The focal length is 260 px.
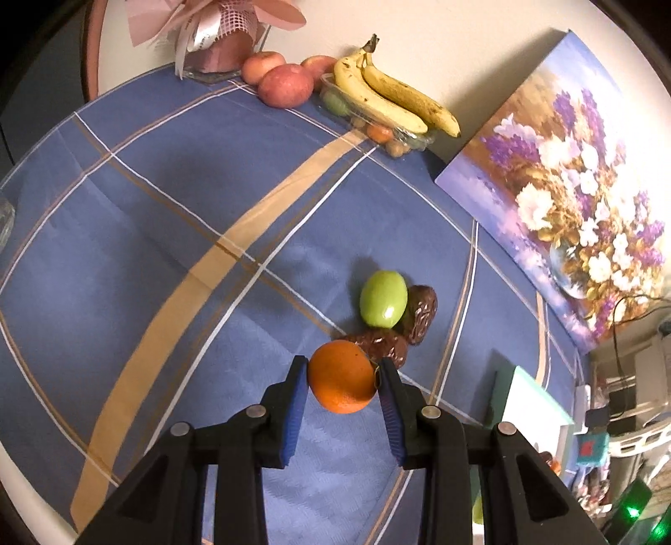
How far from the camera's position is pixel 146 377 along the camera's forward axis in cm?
13.7

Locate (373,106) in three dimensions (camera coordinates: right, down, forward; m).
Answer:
(0.046, -0.256, 0.280)

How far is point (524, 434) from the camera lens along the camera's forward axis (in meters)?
0.257

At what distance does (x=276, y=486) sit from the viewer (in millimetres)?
145

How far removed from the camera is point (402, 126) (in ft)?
0.962

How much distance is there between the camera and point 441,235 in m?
0.309

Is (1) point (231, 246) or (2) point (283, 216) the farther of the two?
(2) point (283, 216)

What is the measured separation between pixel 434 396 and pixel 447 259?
0.165 m

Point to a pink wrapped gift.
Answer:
[218, 37]

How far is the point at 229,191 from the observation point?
21.3cm

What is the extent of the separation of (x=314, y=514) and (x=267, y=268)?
0.666 feet

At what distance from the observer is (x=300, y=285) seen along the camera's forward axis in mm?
210

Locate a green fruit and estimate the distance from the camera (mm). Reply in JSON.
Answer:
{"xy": [383, 299], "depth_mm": 202}

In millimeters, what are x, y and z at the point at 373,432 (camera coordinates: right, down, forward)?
(27, 113, 189)

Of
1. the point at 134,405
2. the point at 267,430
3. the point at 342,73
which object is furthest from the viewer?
the point at 342,73

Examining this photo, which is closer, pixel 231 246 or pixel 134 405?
pixel 134 405

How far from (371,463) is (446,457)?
0.158m

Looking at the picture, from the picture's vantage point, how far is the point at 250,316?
18.4 centimetres

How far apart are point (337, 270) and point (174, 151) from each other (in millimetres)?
222
